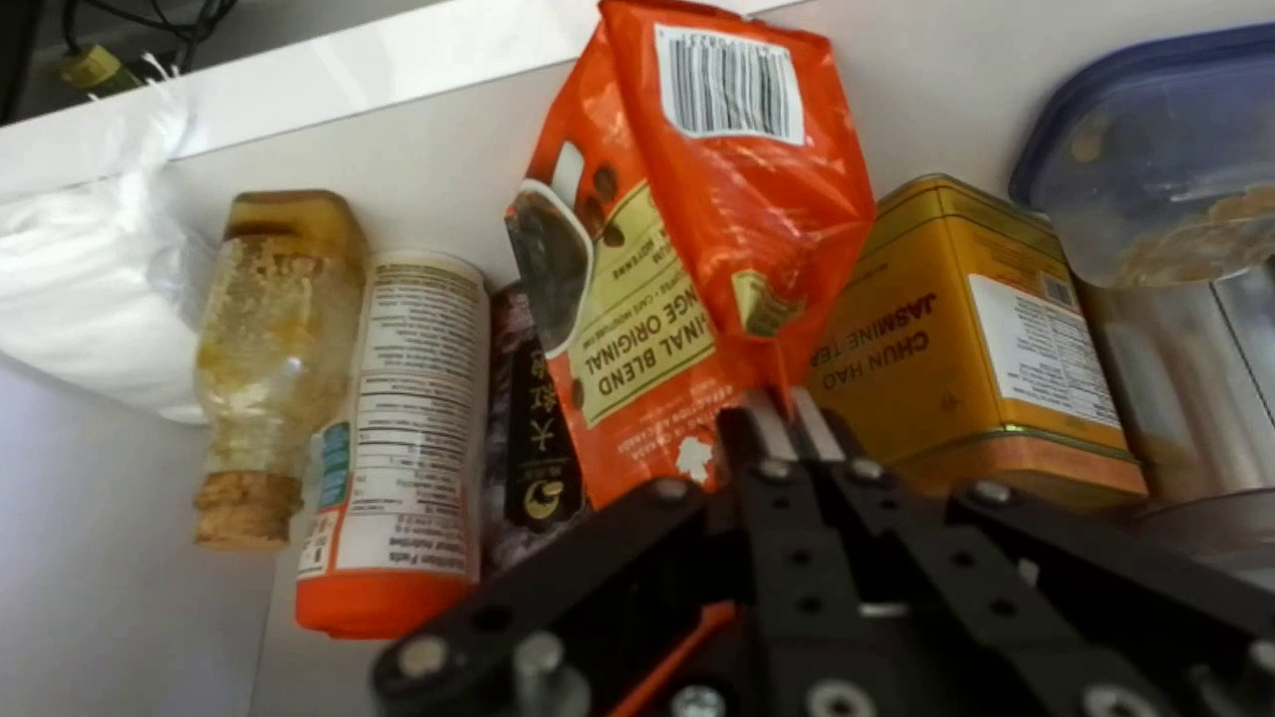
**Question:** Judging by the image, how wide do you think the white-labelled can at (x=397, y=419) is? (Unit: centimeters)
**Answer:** 5.7 centimeters

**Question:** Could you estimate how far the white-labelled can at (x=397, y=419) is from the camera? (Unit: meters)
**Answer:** 0.256 meters

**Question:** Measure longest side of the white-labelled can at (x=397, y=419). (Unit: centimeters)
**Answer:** 14.1 centimeters

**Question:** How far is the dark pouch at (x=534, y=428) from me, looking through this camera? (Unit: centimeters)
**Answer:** 28.0 centimeters

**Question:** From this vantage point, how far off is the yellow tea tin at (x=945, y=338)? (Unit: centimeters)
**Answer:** 24.5 centimeters

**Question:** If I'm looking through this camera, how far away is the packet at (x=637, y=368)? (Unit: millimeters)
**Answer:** 183 millimeters

